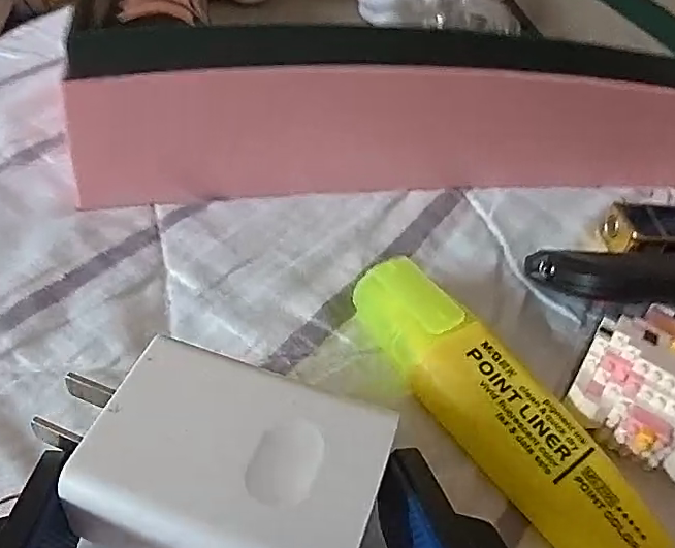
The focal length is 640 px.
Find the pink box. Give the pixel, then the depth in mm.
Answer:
(396, 137), 201 mm

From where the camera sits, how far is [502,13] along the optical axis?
30.3cm

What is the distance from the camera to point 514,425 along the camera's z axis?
0.434 feet

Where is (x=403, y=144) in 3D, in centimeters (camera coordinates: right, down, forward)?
(2.2, -4.2, 20.4)

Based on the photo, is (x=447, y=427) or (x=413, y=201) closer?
(x=447, y=427)

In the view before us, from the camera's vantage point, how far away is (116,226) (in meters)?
0.181

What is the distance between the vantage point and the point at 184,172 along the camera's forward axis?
0.621ft

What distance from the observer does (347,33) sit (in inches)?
6.93

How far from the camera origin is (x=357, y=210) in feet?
0.664

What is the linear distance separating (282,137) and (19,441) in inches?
4.58

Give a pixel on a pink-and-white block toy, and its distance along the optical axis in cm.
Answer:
(654, 395), 13.4 cm

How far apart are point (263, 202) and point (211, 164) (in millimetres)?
21

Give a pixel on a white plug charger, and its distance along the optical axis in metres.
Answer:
(231, 478), 0.094 metres

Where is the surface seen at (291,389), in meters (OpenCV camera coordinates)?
(-0.008, 0.020, 0.110)

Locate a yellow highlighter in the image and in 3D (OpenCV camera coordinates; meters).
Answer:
[520,426], at (0.041, 0.032, 0.132)

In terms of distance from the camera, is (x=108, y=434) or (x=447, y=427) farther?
(x=447, y=427)

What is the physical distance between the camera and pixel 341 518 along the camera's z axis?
92 millimetres

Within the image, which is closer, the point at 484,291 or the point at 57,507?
the point at 57,507

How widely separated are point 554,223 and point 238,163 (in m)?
0.110

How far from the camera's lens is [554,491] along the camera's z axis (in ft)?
0.400

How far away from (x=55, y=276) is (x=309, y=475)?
0.331ft
